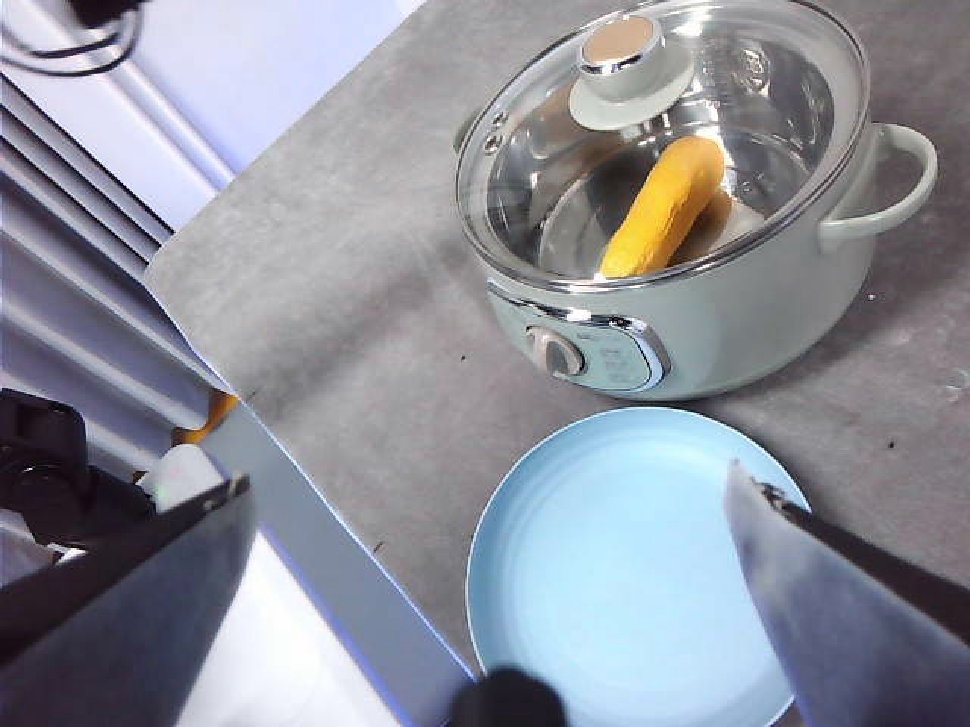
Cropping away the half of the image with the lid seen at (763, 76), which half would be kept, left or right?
Left

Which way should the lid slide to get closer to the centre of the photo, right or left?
Left

